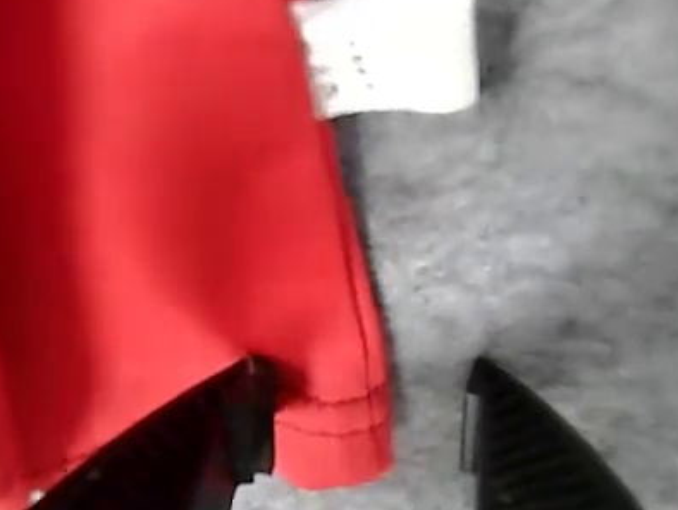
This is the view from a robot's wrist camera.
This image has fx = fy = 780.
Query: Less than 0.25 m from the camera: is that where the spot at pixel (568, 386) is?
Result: yes
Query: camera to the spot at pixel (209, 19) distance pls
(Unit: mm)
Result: 92 mm
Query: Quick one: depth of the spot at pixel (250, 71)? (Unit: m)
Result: 0.096 m
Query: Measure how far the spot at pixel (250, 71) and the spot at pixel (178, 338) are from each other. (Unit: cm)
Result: 4.9 cm
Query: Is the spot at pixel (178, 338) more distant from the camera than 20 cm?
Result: no
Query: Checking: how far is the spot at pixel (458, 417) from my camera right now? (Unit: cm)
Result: 13.0 cm
